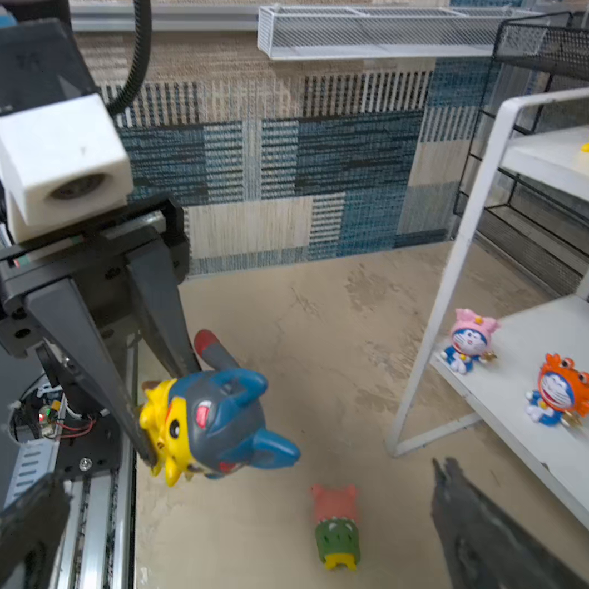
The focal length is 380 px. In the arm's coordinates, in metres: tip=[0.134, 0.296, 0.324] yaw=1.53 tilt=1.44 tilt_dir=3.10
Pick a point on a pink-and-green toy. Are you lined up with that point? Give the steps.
Pink-and-green toy: at (334, 523)
Where the gripper would land, going straight down: below the picture
Error right in the picture ≈ 0.083 m
Error up in the picture ≈ 0.119 m
Picture right, in the arm's axes = (cos(yaw), sin(yaw)) = (cos(1.53), sin(1.53)) = (0.041, 0.999)
Picture up, in the arm's axes = (-sin(yaw), cos(yaw)) = (-0.999, 0.041)
Move = error right × picture right + error up × picture up = 0.083 × (0.041, 0.999) + 0.119 × (-0.999, 0.041) = (-0.115, 0.088) m
Goal = tip + move = (0.134, 0.296) + (-0.115, 0.088) = (0.019, 0.384) m
Length of the move = √((-0.115)² + 0.088²) = 0.145 m
Lined up (within 0.02 m)? 0.145 ≥ 0.02, so no
